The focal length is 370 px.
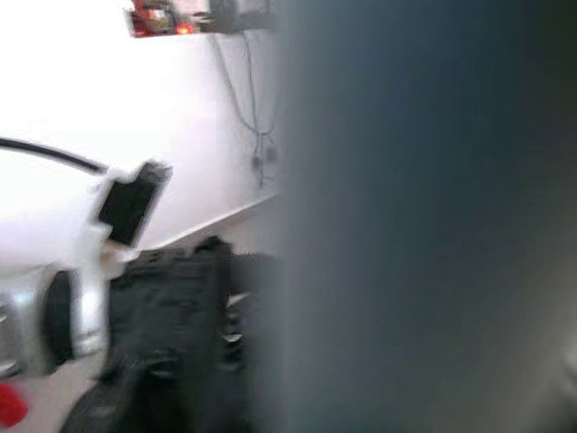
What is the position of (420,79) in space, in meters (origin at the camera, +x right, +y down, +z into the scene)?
(0.015, -0.016, 0.043)

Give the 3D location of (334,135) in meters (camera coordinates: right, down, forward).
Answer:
(0.006, -0.010, 0.048)

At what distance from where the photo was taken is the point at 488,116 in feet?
0.14

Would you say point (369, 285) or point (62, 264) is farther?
point (62, 264)

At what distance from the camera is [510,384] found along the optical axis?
5.8 cm

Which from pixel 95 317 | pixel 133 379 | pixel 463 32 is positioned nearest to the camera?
pixel 463 32

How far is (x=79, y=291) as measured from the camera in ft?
0.55

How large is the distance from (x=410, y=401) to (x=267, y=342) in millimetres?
27

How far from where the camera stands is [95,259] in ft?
0.58

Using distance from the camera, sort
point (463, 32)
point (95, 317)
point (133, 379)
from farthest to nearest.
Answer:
point (95, 317) > point (133, 379) > point (463, 32)

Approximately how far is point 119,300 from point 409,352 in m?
0.13

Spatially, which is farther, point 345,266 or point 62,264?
point 62,264

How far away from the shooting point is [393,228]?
4.9 cm

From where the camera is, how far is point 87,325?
0.16 metres

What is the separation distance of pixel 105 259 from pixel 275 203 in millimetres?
159

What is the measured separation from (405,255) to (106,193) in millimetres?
168

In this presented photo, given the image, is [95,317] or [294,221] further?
[95,317]

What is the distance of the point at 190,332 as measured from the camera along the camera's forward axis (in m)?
0.08

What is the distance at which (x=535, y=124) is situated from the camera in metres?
0.04

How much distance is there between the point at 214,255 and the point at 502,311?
0.281 ft

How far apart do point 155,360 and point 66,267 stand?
0.13m

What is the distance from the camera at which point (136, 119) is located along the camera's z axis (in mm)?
1066

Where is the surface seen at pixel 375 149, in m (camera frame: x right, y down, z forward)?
(0.011, -0.008, 0.046)
